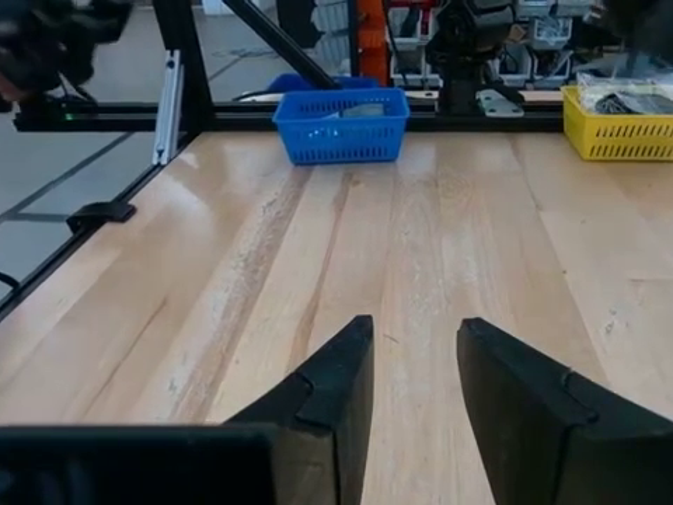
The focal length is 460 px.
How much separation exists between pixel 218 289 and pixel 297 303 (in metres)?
0.07

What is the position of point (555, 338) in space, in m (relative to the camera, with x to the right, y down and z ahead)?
(0.146, 0.057, 0.293)

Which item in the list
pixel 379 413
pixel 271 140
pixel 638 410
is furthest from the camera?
pixel 271 140

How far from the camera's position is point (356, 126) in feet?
1.67

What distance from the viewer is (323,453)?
0.169 ft

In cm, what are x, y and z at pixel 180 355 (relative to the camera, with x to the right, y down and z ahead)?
(-10.2, 6.8, 30.7)

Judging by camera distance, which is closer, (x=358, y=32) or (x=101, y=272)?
(x=101, y=272)

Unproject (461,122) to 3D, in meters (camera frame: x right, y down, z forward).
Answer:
(0.167, -0.172, 0.598)

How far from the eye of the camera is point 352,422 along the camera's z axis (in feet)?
0.23

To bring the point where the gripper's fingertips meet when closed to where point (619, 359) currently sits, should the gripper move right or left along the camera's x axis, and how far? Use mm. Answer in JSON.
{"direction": "right", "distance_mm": 159}

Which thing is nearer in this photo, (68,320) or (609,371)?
(609,371)

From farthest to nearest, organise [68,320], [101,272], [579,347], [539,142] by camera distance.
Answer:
[539,142], [101,272], [68,320], [579,347]

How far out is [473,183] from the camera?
0.48m

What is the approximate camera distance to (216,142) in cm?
62.6

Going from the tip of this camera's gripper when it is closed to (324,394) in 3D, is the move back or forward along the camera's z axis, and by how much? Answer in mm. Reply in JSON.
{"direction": "back", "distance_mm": 41}

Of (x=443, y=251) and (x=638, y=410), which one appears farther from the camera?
(x=443, y=251)

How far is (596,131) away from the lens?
1.579 feet

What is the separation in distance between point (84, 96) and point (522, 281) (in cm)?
69.0

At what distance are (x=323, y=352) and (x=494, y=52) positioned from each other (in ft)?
1.91

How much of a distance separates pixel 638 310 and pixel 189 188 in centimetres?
44.0

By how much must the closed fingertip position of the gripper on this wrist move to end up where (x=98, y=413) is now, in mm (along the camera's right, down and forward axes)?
(-156, 74, 167)

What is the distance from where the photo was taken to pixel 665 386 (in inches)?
10.04

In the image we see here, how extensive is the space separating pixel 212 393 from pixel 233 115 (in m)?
0.47

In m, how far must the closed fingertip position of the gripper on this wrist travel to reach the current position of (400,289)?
0.24

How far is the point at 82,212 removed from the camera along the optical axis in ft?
1.52

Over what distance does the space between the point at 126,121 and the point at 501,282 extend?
1.844 feet

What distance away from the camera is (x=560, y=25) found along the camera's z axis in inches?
71.34
